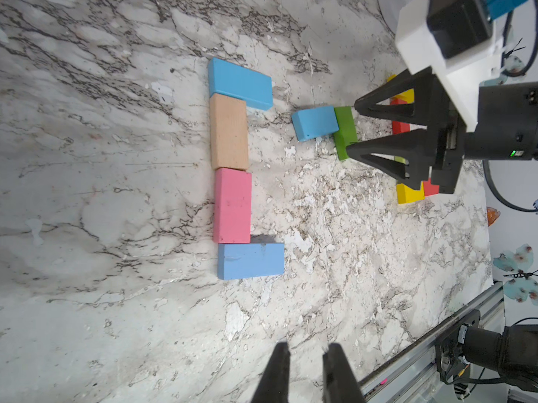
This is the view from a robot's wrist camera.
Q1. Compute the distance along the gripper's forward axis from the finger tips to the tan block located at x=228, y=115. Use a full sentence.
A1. For the fingertips to be even with the tan block located at x=228, y=115, the arm must advance 17.2 cm.

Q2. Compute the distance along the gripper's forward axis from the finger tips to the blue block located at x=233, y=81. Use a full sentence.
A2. For the fingertips to be even with the blue block located at x=233, y=81, the arm must advance 19.1 cm.

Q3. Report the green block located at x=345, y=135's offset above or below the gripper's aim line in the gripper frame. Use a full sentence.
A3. For the arm to point straight at the green block located at x=345, y=135, its up/down shift in the gripper's frame is 2.5 cm up.

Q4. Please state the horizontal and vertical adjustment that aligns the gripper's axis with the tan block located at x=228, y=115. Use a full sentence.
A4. To center the tan block located at x=228, y=115 on the tool axis, the gripper moves 6.8 cm left and 5.8 cm up.

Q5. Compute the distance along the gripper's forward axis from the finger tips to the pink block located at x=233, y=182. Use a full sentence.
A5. For the fingertips to be even with the pink block located at x=233, y=182, the arm must advance 14.5 cm.

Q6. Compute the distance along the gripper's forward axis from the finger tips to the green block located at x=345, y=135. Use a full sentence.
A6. For the fingertips to be even with the green block located at x=345, y=135, the arm must advance 25.7 cm.

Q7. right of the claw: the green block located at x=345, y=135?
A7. yep

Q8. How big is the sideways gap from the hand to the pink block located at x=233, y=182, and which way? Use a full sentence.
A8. Seen from the wrist camera, the pink block located at x=233, y=182 is offset from the fingertips by 6.3 cm left.

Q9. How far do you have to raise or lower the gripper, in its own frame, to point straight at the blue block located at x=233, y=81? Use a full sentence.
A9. The TCP, moving up or down in the tool frame to center on the blue block located at x=233, y=81, needs to go 8.4 cm up.

